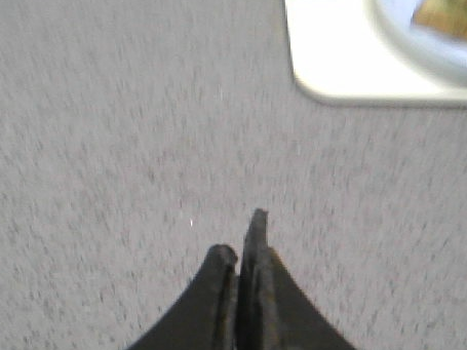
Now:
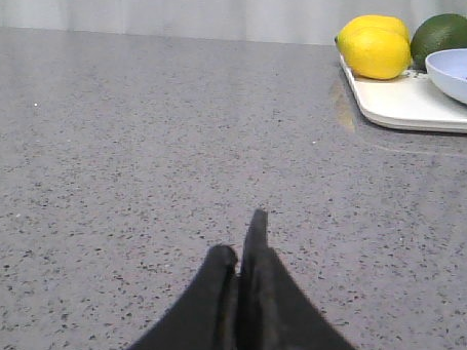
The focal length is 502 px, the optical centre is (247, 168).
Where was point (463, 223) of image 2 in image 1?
[380, 274]
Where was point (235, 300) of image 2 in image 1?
on the gripper
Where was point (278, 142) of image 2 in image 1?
[199, 135]
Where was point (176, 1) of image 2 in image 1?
out of view
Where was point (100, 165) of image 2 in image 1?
out of view
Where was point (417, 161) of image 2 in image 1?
[346, 162]
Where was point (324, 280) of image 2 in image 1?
out of view
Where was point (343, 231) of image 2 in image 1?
hidden
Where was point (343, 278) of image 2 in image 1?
out of view
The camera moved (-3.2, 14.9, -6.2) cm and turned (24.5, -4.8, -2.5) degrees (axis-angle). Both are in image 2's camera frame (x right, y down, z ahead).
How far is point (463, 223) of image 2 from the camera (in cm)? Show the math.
Same point in image 1: (380, 274)
Lens distortion: small
Corrected for the turn = (380, 274) rotated by (-24.5, 4.8, 2.5) degrees = (451, 556)
Disparity in y = 556 − 223 = 333 px
Pixels from centre = 556 − 168 = 388 px
Depth = (focal length × move down − pixels from centre × move ahead) ÷ disparity = (502 × 14.9 − 388 × (-6.2)) ÷ 333 = (7479.8 − (-2405.6)) ÷ 333 = 9885.4 ÷ 333 = 29.7 cm
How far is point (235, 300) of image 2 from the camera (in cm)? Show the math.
Same point in image 1: it moves with the camera, so can't triangulate
Depth by eye ≈ 10.8 cm
